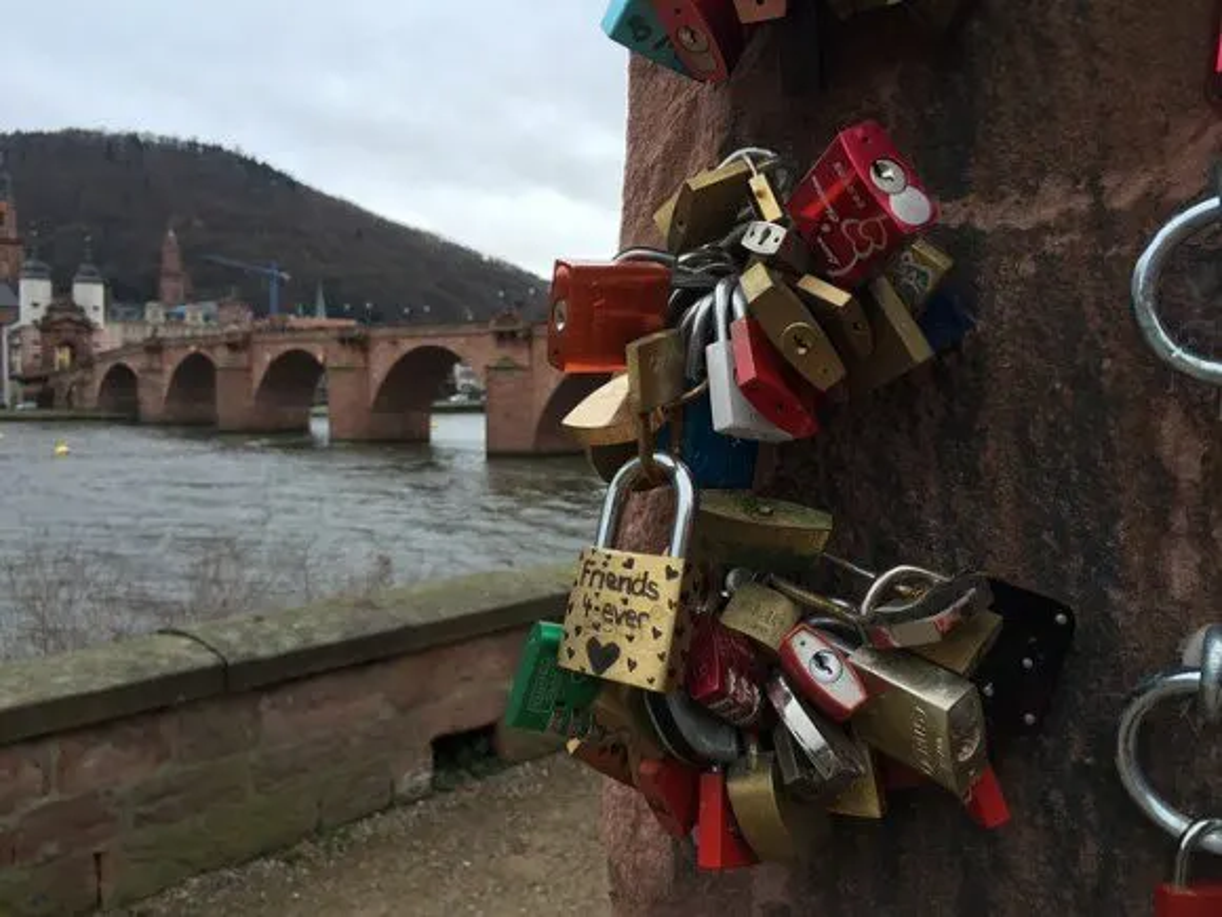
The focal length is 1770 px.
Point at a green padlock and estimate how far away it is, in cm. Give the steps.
Location: (550, 688)
Edge pixels: (536, 622), (563, 734)
Apparent size = √((563 - 536)² + (734 - 622)²) = 115 px
Actual size ≈ 3.9 cm
Distance from the camera = focal length · actual size / apparent size = 1770 · 3.9 / 115 = 60.0 cm
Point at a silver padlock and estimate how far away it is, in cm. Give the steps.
Location: (725, 382)
Edge pixels: (715, 287), (746, 437)
Apparent size = √((746 - 715)² + (437 - 287)²) = 153 px
Actual size ≈ 5.0 cm
Distance from the camera = focal length · actual size / apparent size = 1770 · 5.0 / 153 = 57.8 cm
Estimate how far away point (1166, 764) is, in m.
0.575
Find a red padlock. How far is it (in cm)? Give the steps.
Location: (860, 205)
Edge pixels: (837, 285), (881, 127)
Apparent size = √((881 - 837)² + (285 - 127)²) = 164 px
Actual size ≈ 5.2 cm
Distance from the camera = focal length · actual size / apparent size = 1770 · 5.2 / 164 = 56.1 cm
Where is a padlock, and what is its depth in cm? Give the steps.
Location: (633, 595)
Edge pixels: (618, 679), (658, 454)
Apparent size = √((658 - 618)² + (679 - 454)²) = 229 px
Actual size ≈ 7.3 cm
Distance from the camera = focal length · actual size / apparent size = 1770 · 7.3 / 229 = 56.4 cm
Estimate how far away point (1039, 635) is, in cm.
59.1
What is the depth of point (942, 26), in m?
0.598
